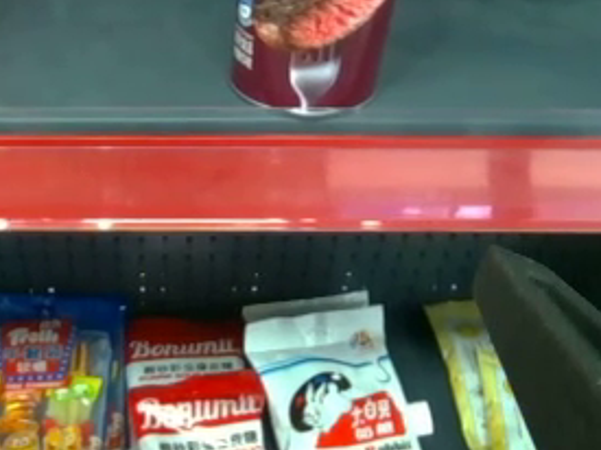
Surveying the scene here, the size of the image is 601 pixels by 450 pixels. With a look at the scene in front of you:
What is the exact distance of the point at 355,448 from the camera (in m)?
0.637

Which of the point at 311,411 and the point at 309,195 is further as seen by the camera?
the point at 311,411

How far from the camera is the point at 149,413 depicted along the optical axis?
620mm

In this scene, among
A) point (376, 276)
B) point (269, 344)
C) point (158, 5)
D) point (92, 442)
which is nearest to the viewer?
point (158, 5)

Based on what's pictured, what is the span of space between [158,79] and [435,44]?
5.73 inches

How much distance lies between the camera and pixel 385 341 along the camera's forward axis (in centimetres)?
78.2

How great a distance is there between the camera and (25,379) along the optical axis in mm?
628

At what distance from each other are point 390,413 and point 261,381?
118 millimetres

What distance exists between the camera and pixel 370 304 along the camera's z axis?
2.660 feet

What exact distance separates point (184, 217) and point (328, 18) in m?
0.097

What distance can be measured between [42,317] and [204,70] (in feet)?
1.425

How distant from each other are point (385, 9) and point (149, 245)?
46.4cm

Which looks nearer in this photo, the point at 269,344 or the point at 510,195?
the point at 510,195

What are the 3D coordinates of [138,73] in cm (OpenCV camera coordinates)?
(-7.5, -7.1, 33.7)

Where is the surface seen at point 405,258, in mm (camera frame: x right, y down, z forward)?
(107, 38, 793)

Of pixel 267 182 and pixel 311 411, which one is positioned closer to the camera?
pixel 267 182

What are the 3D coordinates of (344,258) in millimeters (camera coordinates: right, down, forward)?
(44, 38, 779)

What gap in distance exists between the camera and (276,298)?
78.7cm

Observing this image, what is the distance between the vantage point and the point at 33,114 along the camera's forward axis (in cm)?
29.5

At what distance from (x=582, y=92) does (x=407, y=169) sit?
0.097 m

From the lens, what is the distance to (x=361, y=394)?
66.7 cm

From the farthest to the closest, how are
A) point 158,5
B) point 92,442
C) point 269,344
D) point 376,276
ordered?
point 376,276
point 269,344
point 92,442
point 158,5

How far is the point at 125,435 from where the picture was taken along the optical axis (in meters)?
0.624
